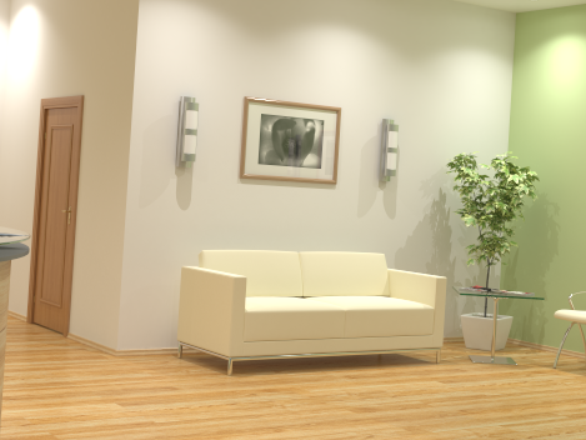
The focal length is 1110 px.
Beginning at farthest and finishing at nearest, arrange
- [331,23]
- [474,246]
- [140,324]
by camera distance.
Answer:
[474,246]
[331,23]
[140,324]

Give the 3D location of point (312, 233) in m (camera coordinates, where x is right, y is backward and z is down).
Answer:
(0.18, -9.96, 0.12)

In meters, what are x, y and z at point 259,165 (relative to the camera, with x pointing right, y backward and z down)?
(-0.29, -9.63, -0.47)

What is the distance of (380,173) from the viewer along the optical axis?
33.7 ft

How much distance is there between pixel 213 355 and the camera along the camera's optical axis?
8.62 metres

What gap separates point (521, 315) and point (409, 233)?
4.85ft

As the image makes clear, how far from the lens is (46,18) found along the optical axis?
1073 cm

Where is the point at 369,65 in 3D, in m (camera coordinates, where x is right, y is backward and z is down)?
(0.70, -10.18, -1.43)

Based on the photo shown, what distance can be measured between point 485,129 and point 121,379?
4.76m

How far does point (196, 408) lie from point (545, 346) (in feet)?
15.2

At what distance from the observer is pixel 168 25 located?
29.8ft

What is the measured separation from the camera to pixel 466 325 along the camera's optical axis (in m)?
10.5

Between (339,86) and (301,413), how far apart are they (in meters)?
3.80

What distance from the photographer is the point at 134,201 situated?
356 inches

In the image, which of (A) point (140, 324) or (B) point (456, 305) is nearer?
(A) point (140, 324)

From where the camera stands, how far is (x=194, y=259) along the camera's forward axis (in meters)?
9.35

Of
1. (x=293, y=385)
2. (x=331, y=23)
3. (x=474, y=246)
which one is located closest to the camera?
(x=293, y=385)

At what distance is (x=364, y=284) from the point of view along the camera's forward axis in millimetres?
9775

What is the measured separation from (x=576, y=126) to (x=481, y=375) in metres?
2.83

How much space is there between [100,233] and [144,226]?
0.52 metres

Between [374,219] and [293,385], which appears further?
[374,219]

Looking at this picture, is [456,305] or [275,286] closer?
[275,286]

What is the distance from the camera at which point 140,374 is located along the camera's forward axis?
27.1 ft
